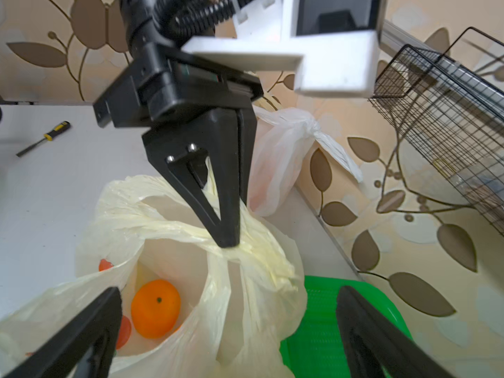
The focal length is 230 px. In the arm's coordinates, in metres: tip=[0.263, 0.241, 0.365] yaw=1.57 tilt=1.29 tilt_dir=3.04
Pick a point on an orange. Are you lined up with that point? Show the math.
Orange: at (156, 301)
Going straight down, the gripper lands at: (182, 352)
Gap right in the picture ~ -0.011 m
Gap up in the picture ~ 0.097 m
Picture right, in the arm's axes = (cos(yaw), sin(yaw)) = (cos(1.57), sin(1.57)) = (0.001, 1.000)
Picture up, in the arm's axes = (-sin(yaw), cos(yaw)) = (-1.000, 0.001)
Move = gap right * picture right + gap up * picture up = -0.011 * (0.001, 1.000) + 0.097 * (-1.000, 0.001) = (-0.097, -0.011) m
Goal = tip + move = (0.263, 0.241) + (-0.097, -0.011) = (0.166, 0.230) m
Length of the move = sqrt((-0.097)**2 + (-0.011)**2) = 0.098 m
Lined up (within 0.02 m)? 0.098 >= 0.02, so no
